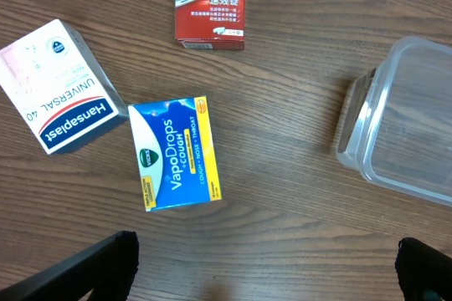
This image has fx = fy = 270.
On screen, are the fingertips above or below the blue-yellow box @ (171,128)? Below.
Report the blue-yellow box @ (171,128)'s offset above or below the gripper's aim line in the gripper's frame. Down: 3.0 cm.
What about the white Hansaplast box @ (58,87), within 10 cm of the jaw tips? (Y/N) N.
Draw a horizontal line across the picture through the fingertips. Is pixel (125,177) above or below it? Above.
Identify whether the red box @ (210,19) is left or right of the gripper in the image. Left.
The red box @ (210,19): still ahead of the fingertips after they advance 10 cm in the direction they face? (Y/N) Y.
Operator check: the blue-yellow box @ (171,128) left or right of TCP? Left.
